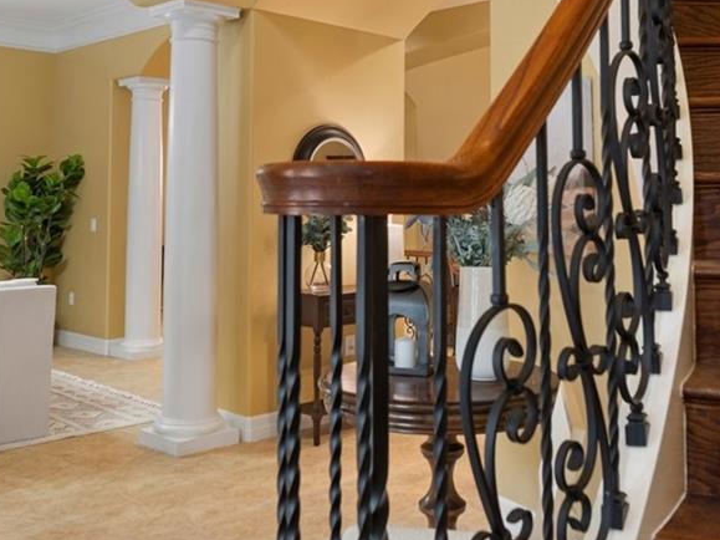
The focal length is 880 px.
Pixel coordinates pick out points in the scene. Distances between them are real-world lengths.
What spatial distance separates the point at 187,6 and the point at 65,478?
2.36 metres

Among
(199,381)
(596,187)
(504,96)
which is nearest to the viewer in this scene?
(504,96)

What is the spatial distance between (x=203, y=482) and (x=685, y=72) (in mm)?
2939

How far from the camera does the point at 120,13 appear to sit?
728 cm

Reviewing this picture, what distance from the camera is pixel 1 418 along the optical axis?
16.1ft

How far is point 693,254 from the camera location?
1718 millimetres

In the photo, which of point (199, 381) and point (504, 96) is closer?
point (504, 96)

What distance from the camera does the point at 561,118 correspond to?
3195 mm

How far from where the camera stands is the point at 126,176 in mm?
7651

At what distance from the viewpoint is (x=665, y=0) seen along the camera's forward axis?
5.57ft

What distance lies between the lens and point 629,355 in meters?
1.45

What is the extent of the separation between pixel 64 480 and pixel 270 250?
1.50 m

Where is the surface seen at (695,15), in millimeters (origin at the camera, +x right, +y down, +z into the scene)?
(940, -711, 2316)

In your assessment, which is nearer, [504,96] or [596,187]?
[504,96]

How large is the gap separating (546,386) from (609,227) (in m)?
0.30

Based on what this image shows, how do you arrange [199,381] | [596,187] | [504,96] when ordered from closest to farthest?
[504,96]
[596,187]
[199,381]

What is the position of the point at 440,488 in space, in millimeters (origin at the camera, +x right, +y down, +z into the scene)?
(102, 253, 1094)

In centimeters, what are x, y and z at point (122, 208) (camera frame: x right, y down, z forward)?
(-199, -57, 766)

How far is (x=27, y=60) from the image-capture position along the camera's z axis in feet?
26.7

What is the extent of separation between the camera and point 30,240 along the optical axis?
25.6 feet

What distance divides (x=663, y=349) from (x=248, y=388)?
358cm

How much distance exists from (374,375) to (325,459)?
412 centimetres
